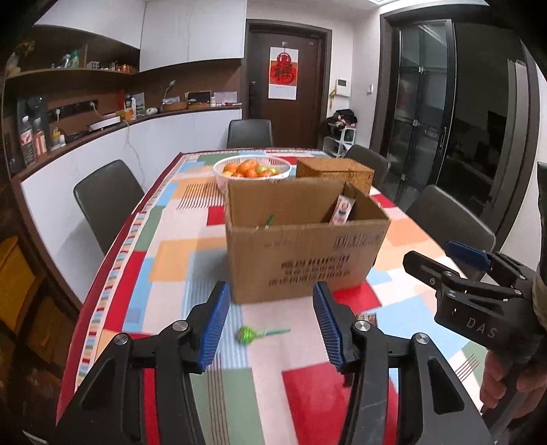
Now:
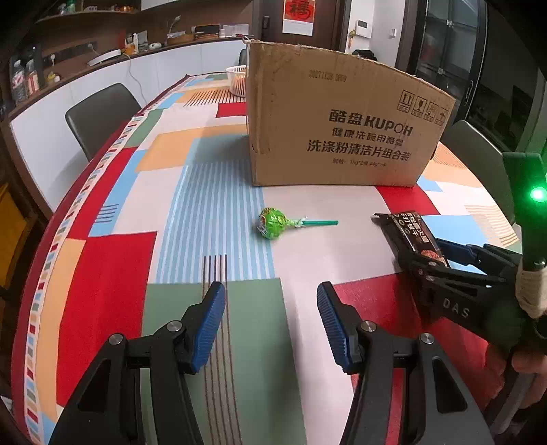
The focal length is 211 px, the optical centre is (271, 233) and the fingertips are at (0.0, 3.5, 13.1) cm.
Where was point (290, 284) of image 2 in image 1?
[258, 371]
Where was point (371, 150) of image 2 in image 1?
[317, 276]
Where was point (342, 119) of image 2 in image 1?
[290, 266]
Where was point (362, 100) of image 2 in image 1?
[304, 252]
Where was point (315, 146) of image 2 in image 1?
[274, 282]
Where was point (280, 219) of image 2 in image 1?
[251, 334]
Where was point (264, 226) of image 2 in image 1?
[241, 338]
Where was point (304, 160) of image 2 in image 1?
[268, 289]
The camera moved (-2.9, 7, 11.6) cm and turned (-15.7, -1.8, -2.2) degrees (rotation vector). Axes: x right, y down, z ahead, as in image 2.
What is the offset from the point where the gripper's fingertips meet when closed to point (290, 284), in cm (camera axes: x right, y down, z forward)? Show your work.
Same point in image 1: (258, 371)
Lens distortion: too large to triangulate
Depth ≈ 15.5 cm
Right of the camera = (x - centre x) · depth / focal length = (290 - 271) · 15.5 / 211 = 1.4 cm
Down from the camera = (y - centre y) · depth / focal length = (284 - 233) · 15.5 / 211 = 3.7 cm
From the fingertips = (right, down, depth) - fingertips = (1.4, 3.7, 15.5) - (0.0, 3.5, 13.1) = (1.4, 0.2, 2.4) cm
Between the fingers? no
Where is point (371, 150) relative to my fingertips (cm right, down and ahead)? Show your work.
Same point in image 1: (317, 276)
Lens distortion: too large to triangulate
Depth ≈ 19.2 cm
Right of the camera ≈ 10.6 cm
Down from the camera ≈ -8.7 cm
From the fingertips = (right, down, depth) - fingertips = (10.6, -8.7, 19.2) - (0.0, 3.5, 13.1) = (10.6, -12.2, 6.1) cm
Between the fingers? no
